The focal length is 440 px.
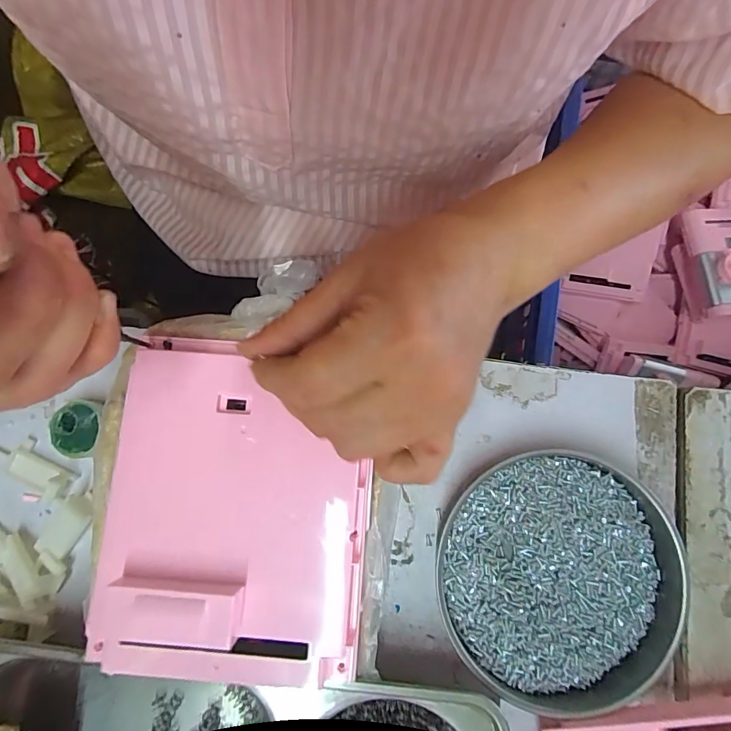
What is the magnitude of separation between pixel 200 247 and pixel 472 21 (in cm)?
23.4

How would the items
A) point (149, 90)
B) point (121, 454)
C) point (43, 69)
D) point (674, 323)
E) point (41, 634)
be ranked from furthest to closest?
point (674, 323) > point (43, 69) > point (41, 634) > point (121, 454) > point (149, 90)

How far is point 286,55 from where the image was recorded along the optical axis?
0.593ft

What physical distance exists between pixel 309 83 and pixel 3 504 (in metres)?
0.296

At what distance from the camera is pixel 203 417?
0.222 m

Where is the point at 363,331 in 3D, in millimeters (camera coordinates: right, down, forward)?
(-1, -12, 151)

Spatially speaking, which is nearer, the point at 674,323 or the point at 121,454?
the point at 121,454

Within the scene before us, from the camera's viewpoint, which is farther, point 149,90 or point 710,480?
point 710,480

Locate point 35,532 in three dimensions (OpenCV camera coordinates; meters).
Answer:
(-0.198, 0.100, 0.265)

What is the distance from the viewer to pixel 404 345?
0.148 m

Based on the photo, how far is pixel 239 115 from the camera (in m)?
0.204

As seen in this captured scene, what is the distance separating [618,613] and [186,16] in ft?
1.169

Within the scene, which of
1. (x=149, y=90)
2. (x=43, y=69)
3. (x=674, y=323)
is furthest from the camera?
(x=674, y=323)

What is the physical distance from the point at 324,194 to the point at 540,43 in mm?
132

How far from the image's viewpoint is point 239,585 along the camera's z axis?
207mm

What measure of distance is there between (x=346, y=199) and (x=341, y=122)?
2.61 inches

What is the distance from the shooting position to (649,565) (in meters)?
0.257

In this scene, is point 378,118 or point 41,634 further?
point 41,634

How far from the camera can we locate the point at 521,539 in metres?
0.260

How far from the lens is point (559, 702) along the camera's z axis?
0.242 m

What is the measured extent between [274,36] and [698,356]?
2.541 feet

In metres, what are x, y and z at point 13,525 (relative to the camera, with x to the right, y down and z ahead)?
(-0.213, 0.097, 0.267)

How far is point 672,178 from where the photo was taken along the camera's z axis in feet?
0.736
